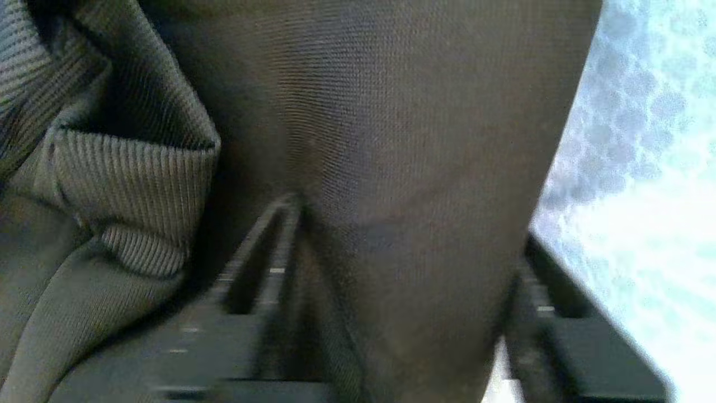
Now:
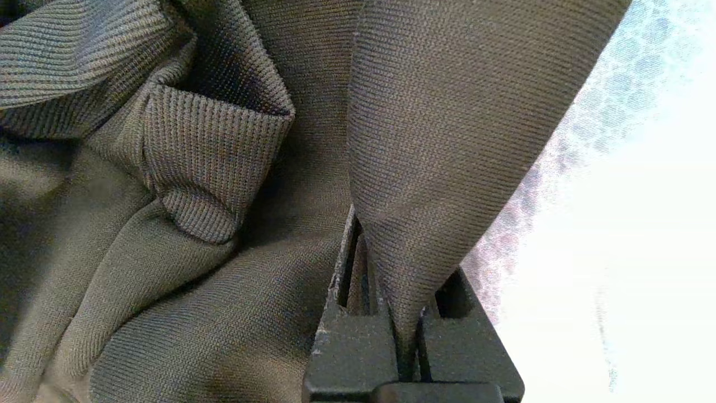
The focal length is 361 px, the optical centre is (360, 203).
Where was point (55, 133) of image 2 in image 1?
out of view
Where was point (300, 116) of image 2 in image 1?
[225, 151]
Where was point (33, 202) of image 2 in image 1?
out of view
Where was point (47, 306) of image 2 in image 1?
out of view
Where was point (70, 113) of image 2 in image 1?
out of view
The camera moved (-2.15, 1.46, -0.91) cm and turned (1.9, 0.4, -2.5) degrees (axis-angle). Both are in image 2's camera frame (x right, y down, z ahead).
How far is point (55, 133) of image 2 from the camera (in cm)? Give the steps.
Match in image 1: out of view, so can't triangulate
Estimated depth ≈ 11.5 cm
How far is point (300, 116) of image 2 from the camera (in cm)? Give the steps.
Match in image 1: (225, 151)
Lens distortion: small
With the camera's turn undone = (225, 151) rotated by (-1.9, -0.4, 2.5) degrees = (225, 157)
Shift in x = 225 − 300 = -75 px
Pixels from centre = 225 − 360 = -135 px
Depth = (focal length × move right − pixels from centre × move ahead) / shift = (361 × (-2.15) − (-135) × (-0.91)) / (-75) = (-776.15 − 122.85) / (-75) = -899 / (-75) = 12.0 cm
